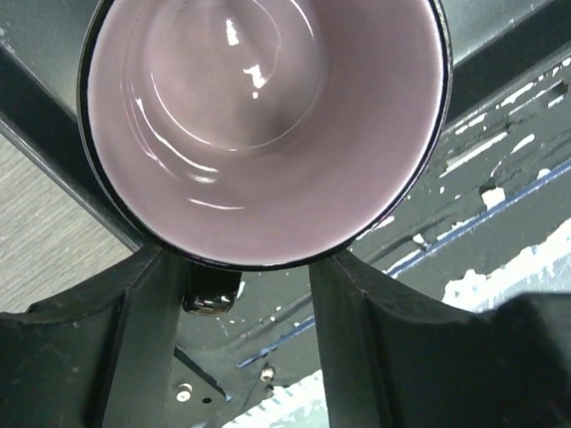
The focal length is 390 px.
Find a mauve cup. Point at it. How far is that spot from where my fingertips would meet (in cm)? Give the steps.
Where the fingertips would meet: pixel (245, 235), depth: about 14.9 cm
Mauve cup: pixel (266, 88), depth: about 13.9 cm
Ahead = object depth - fingertip depth = 13.9 - 14.9 = -1.0 cm
Right of the fingertips: about 0.7 cm
Down from the fingertips: about -5.3 cm
Total distance = sqrt(ahead^2 + right^2 + down^2) = sqrt((-1.0)^2 + 0.7^2 + (-5.3)^2) = 5.4 cm
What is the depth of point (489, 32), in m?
0.180
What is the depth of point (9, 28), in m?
0.148
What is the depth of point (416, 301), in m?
0.080
